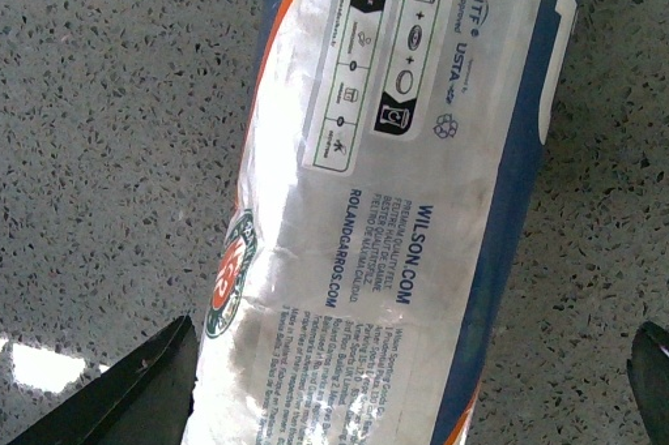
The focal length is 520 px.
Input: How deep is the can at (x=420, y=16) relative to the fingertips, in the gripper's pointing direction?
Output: 0.8 inches
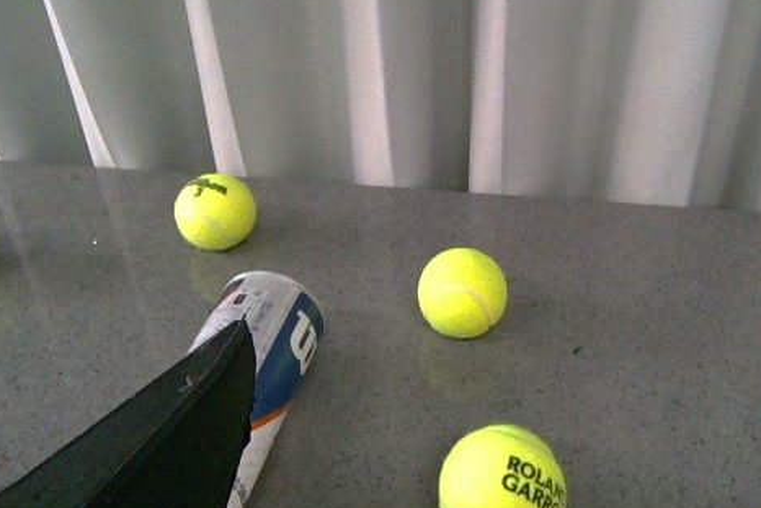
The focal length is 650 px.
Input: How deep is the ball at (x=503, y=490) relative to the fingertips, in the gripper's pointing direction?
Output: 4.8 inches
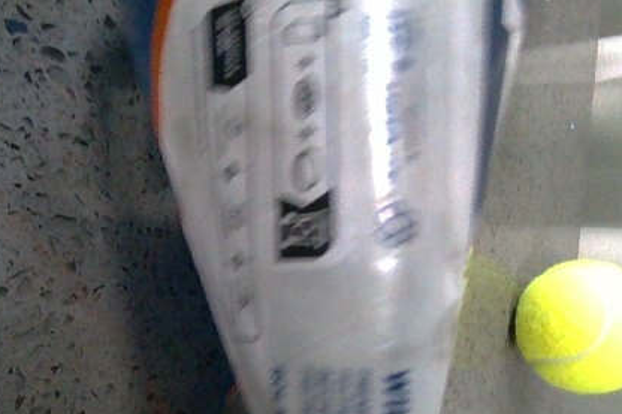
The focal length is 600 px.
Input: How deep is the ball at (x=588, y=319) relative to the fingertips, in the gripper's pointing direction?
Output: 5.9 inches
